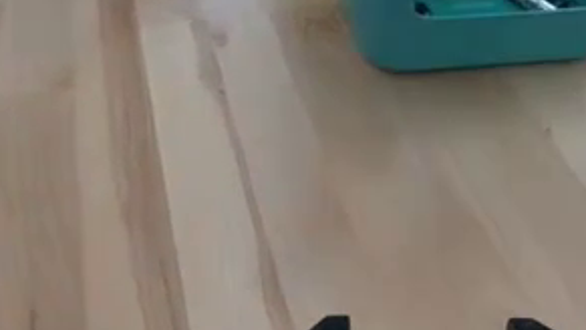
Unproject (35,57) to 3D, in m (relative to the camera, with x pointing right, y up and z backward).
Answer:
(-0.169, 0.070, -0.465)

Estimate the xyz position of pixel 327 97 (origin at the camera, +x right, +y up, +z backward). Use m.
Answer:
(0.024, 0.043, -0.428)

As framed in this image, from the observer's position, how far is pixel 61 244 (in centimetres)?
35.1

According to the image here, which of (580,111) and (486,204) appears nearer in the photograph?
(486,204)

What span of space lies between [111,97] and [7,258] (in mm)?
129

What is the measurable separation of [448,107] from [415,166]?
5.9 centimetres

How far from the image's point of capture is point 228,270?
13.17 inches

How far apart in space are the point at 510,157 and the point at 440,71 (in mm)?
89

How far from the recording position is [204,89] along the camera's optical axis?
436 mm

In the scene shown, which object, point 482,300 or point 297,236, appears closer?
point 482,300

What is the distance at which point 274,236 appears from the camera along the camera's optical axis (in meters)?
0.349

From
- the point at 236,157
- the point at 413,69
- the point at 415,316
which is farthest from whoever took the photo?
the point at 413,69

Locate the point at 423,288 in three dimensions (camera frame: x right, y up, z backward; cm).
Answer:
(6.7, -6.3, -32.1)

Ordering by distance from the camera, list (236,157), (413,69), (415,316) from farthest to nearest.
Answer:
(413,69), (236,157), (415,316)

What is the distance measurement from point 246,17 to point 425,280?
25.7 cm

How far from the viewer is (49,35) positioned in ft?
1.580

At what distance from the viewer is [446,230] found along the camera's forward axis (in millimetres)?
347

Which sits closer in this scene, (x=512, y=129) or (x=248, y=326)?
(x=248, y=326)

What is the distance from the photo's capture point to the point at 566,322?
30.3 centimetres

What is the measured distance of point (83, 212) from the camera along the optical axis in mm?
366

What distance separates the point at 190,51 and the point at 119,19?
6.6cm

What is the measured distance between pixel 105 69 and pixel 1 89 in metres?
0.064

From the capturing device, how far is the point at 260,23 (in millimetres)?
488
